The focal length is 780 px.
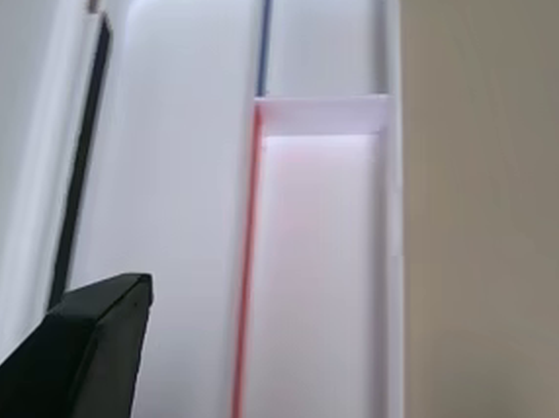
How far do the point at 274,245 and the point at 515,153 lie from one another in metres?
0.069

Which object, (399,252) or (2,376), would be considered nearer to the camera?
(2,376)

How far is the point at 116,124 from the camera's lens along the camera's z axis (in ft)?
0.728

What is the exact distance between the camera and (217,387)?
180mm

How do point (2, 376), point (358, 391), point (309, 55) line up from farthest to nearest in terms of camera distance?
point (309, 55) → point (358, 391) → point (2, 376)

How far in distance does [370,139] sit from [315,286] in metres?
0.045

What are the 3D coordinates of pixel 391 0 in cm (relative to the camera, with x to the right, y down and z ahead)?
(3.3, -6.0, 23.0)

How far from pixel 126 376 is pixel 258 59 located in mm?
137

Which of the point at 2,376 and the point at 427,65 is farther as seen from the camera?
the point at 427,65

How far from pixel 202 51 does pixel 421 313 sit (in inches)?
3.98

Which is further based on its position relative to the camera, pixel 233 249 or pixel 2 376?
pixel 233 249

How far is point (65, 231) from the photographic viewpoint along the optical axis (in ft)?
0.676

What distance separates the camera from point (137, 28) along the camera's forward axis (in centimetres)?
23.7

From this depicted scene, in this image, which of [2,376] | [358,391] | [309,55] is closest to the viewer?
[2,376]

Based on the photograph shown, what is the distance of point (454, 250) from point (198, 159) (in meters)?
0.073

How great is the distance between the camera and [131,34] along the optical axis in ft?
0.776

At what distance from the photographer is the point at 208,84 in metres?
0.225

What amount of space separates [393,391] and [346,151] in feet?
0.220

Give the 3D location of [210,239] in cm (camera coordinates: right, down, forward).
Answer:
(-1.8, 0.8, 20.0)

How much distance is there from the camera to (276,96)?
0.725ft

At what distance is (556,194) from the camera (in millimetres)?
198

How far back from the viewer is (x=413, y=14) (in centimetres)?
23.4

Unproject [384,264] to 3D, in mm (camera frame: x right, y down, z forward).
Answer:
(26, 14, 191)
